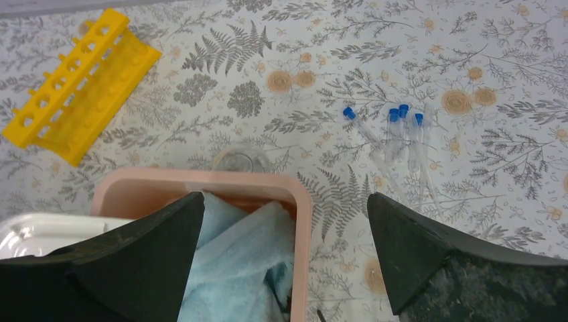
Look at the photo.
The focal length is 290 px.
Question: Is it true that the white lid at [36, 233] is anywhere but the left half of the image?
Answer: No

Question: If this photo were flipped vertically, top to bottom, would the cap at [347, 112] be on the left or right side of the white lid at [36, 233]?
Answer: Right

Question: Should the photographer's focus distance for the cap at [347, 112] be set nearer or farther compared with that for the white lid at [36, 233]?
Answer: Farther

